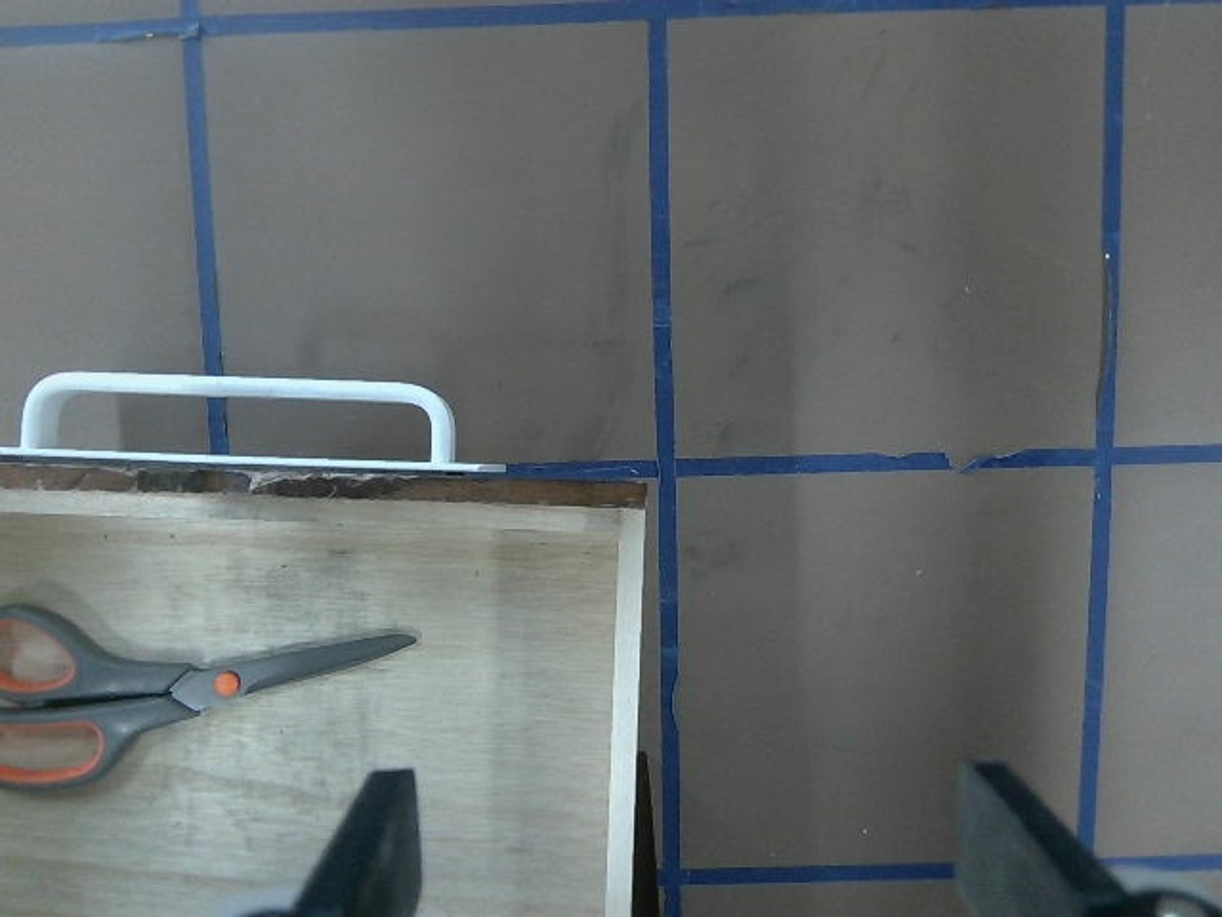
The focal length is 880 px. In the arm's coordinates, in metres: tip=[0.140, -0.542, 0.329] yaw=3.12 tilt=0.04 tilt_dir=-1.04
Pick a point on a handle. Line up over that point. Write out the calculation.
Handle: pixel (58, 746)
Spot straight below the gripper: (650, 528)
Offset right in the image ~ -0.248 m
Offset up in the image ~ -0.068 m
Image right, in the arm's axes = (cos(yaw), sin(yaw)) = (cos(3.12), sin(3.12)) = (-1.000, 0.022)
Image up, in the arm's axes = (-sin(yaw), cos(yaw)) = (-0.022, -1.000)
Move = offset right * image right + offset up * image up = -0.248 * (-1.000, 0.022) + (-0.068) * (-0.022, -1.000) = (0.249, 0.063) m
Goal = tip + move = (0.140, -0.542) + (0.249, 0.063) = (0.389, -0.479) m
Distance to move = sqrt(0.249**2 + 0.063**2) = 0.257 m
Already lined up (within 0.02 m)? 0.257 >= 0.02, so no
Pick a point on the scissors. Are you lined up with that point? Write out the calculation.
Scissors: pixel (86, 702)
Spot straight below the gripper: (650, 528)
Offset right in the image ~ -0.232 m
Offset up in the image ~ -0.049 m
Image right, in the arm's axes = (cos(yaw), sin(yaw)) = (cos(3.12), sin(3.12)) = (-1.000, 0.022)
Image up, in the arm's axes = (-sin(yaw), cos(yaw)) = (-0.022, -1.000)
Move = offset right * image right + offset up * image up = -0.232 * (-1.000, 0.022) + (-0.049) * (-0.022, -1.000) = (0.233, 0.044) m
Goal = tip + move = (0.140, -0.542) + (0.233, 0.044) = (0.373, -0.498) m
Distance to move = sqrt(0.233**2 + 0.044**2) = 0.237 m
Lined up (within 0.02 m)? 0.237 >= 0.02, so no
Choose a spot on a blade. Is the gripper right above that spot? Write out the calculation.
Blade: pixel (201, 688)
Spot straight below the gripper: (650, 528)
Offset right in the image ~ -0.185 m
Offset up in the image ~ -0.044 m
Image right, in the arm's axes = (cos(yaw), sin(yaw)) = (cos(3.12), sin(3.12)) = (-1.000, 0.022)
Image up, in the arm's axes = (-sin(yaw), cos(yaw)) = (-0.022, -1.000)
Move = offset right * image right + offset up * image up = -0.185 * (-1.000, 0.022) + (-0.044) * (-0.022, -1.000) = (0.186, 0.040) m
Goal = tip + move = (0.140, -0.542) + (0.186, 0.040) = (0.326, -0.502) m
Distance to move = sqrt(0.186**2 + 0.040**2) = 0.190 m
Lined up (within 0.02 m)? 0.190 >= 0.02, so no
